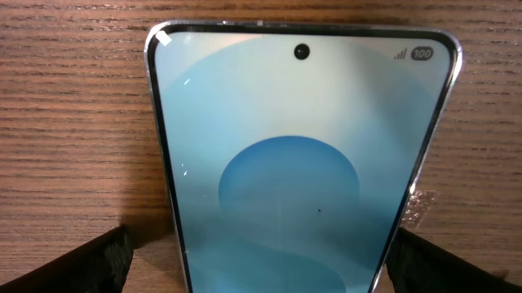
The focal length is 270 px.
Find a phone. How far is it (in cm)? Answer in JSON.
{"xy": [299, 105], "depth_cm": 6.4}
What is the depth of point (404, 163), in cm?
7.2
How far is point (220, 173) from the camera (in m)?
0.074
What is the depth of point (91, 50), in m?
0.066
